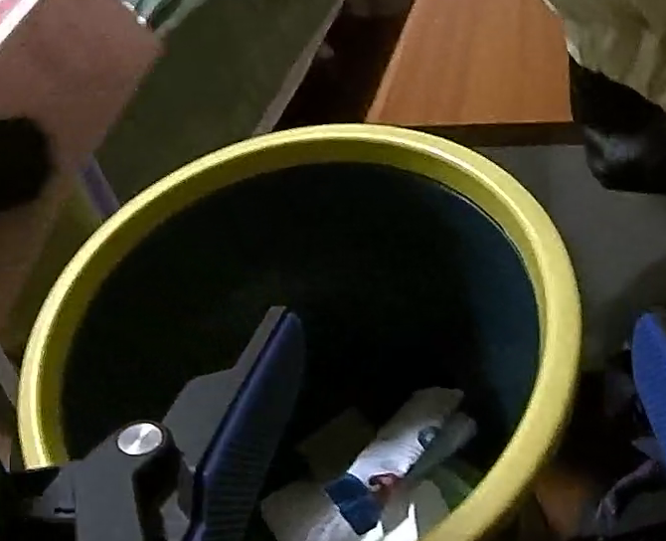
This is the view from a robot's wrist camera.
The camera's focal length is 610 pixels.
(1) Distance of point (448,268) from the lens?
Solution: 30.4cm
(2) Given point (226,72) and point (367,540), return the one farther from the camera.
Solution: Point (226,72)
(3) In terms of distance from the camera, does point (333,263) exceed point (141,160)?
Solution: No
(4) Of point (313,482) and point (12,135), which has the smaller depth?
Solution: Point (12,135)
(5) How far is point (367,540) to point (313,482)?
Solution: 5.7cm
